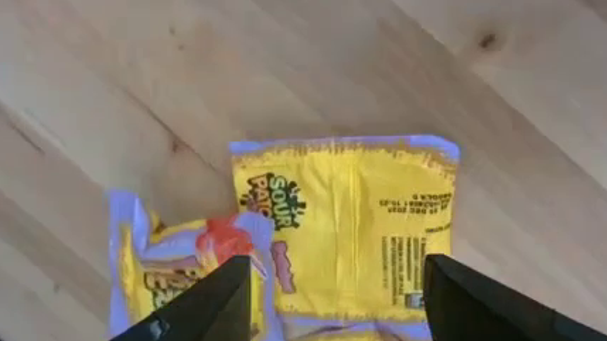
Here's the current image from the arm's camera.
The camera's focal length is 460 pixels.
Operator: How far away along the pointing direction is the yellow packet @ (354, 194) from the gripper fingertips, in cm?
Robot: The remaining forward travel before the fingers are even with the yellow packet @ (354, 194) is 5.3 centimeters.
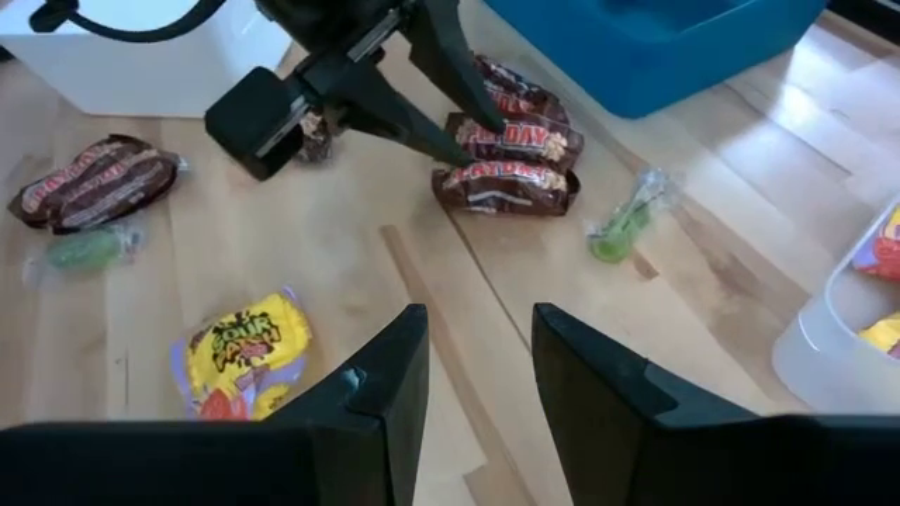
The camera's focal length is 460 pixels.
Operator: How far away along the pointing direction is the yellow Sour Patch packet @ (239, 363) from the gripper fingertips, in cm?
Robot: The remaining forward travel before the fingers are even with the yellow Sour Patch packet @ (239, 363) is 10.3 centimeters.
